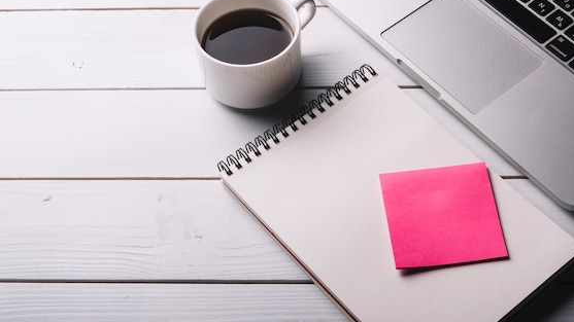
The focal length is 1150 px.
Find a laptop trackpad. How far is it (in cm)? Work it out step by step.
Pixel: (463, 50)
Edge pixels: (403, 20), (520, 79)
Apparent span = √((520 − 403)² + (79 − 20)²) = 131 px
True span ≈ 10.3 cm
Distance from the camera = focal length × true span ÷ apparent span = 1150 × 10.3 ÷ 131 = 90.4 cm
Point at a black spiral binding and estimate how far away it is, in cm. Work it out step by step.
Pixel: (296, 121)
Edge pixels: (220, 171), (372, 68)
Apparent span = √((372 − 220)² + (171 − 68)²) = 184 px
True span ≈ 14.1 cm
Distance from the camera = focal length × true span ÷ apparent span = 1150 × 14.1 ÷ 184 = 88.1 cm
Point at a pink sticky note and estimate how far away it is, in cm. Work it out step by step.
Pixel: (442, 216)
Edge pixels: (385, 205), (501, 227)
Apparent span = √((501 − 385)² + (227 − 205)²) = 118 px
True span ≈ 8.6 cm
Distance from the camera = focal length × true span ÷ apparent span = 1150 × 8.6 ÷ 118 = 83.8 cm
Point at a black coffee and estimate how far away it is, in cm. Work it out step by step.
Pixel: (246, 37)
Edge pixels: (202, 42), (291, 32)
Apparent span = √((291 − 202)² + (42 − 32)²) = 90 px
True span ≈ 6.9 cm
Distance from the camera = focal length × true span ÷ apparent span = 1150 × 6.9 ÷ 90 = 88.2 cm
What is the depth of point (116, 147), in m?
0.885
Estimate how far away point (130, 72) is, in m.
0.921
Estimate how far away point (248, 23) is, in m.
0.891
